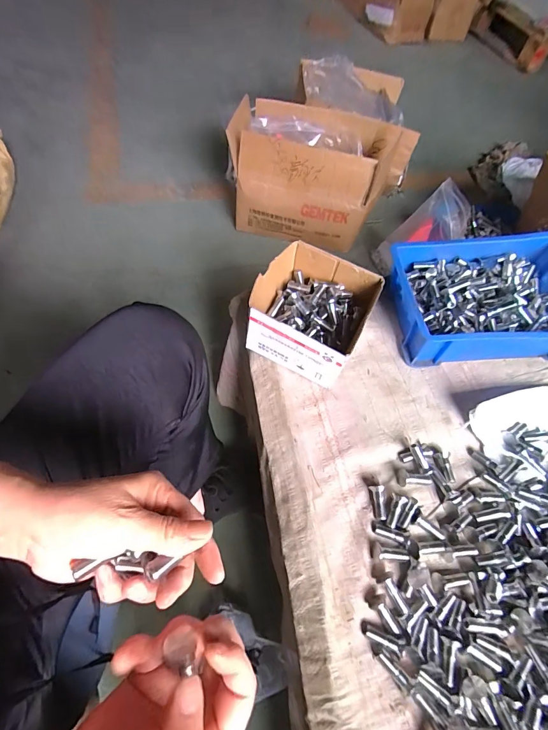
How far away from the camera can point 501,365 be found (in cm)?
53.0

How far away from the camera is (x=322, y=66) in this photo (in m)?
1.138

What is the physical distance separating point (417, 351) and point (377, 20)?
8.389 feet

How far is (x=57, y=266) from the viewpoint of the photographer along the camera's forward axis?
38.03 inches

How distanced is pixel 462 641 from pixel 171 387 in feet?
1.202

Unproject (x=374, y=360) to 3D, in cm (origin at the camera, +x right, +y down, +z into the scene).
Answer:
(14.1, -0.6, 51.1)

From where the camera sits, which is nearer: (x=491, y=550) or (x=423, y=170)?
(x=491, y=550)

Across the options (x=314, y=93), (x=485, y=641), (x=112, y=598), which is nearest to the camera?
(x=112, y=598)

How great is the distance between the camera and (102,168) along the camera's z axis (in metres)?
1.257

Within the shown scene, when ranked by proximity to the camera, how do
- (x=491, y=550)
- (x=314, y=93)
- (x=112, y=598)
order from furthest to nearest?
1. (x=314, y=93)
2. (x=491, y=550)
3. (x=112, y=598)

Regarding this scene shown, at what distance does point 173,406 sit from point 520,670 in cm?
40.8

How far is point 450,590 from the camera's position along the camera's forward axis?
36.7 cm

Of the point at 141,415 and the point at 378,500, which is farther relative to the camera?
the point at 378,500

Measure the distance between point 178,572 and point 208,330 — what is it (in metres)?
0.759

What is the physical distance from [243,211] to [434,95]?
3.829 feet

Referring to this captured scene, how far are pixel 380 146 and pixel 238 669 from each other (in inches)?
49.01

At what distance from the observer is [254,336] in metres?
0.466

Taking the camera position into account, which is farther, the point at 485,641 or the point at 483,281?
the point at 483,281

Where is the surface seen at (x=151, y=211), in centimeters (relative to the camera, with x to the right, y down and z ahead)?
(-36.5, -45.8, 108.8)

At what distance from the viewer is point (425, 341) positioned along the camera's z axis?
46.8cm

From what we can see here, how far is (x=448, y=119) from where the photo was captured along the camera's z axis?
150.0cm

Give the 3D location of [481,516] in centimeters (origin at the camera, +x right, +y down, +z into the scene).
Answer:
(23.2, 16.9, 40.8)

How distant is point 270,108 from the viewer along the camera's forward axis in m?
0.976
